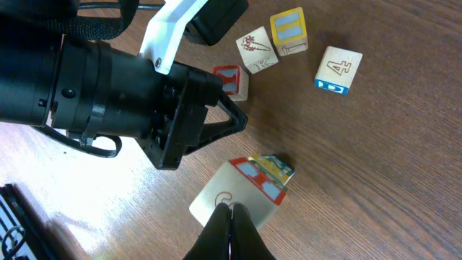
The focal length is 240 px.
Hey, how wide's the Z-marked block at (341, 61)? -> Maybe 2.8 centimeters.
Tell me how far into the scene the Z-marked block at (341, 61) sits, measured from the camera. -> Roughly 19.9 centimeters from the viewpoint.
